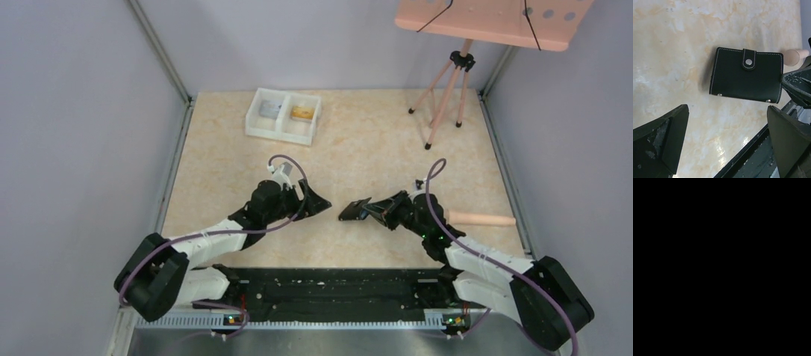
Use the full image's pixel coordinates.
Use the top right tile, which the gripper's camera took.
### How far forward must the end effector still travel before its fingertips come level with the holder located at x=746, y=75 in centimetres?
9 cm

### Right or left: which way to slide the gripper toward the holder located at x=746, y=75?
right

